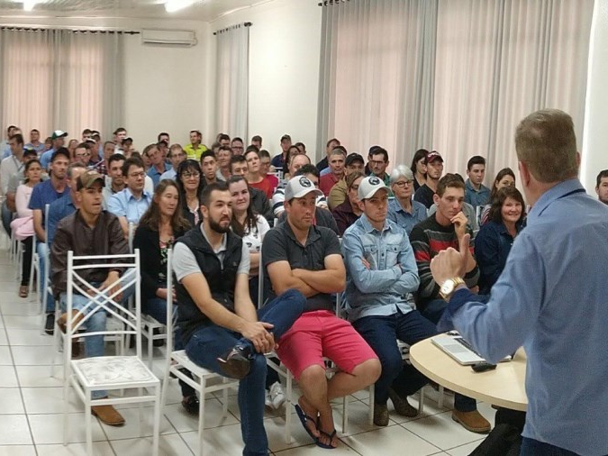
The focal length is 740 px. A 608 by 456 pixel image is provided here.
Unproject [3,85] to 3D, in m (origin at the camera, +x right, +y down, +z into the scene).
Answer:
(-5.21, -2.47, 12.74)

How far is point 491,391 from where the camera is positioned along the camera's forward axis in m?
2.21

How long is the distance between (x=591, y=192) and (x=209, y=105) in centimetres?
880

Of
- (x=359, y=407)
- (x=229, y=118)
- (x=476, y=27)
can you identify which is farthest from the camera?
(x=229, y=118)

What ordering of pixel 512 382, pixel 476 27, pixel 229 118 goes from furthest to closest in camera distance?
1. pixel 229 118
2. pixel 476 27
3. pixel 512 382

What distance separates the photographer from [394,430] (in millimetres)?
3668

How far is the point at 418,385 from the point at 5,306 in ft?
11.1

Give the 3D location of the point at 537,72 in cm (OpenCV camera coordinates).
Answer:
(202, -135, 646)

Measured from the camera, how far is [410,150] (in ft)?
26.1

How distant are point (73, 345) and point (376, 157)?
11.9 feet

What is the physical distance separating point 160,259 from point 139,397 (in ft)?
3.95

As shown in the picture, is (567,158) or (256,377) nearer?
(567,158)

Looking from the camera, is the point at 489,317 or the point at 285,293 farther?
the point at 285,293

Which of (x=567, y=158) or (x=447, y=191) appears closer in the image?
(x=567, y=158)

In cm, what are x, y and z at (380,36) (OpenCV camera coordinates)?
(86, -216, 839)

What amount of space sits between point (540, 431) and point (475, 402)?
216cm

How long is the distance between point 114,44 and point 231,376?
1114cm

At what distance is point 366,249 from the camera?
3865 mm

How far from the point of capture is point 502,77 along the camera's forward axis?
22.4 feet

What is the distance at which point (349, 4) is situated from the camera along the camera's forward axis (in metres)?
8.80

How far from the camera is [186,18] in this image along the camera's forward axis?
43.2 feet

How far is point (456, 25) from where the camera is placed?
24.3 feet

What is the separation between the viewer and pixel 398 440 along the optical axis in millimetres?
3557
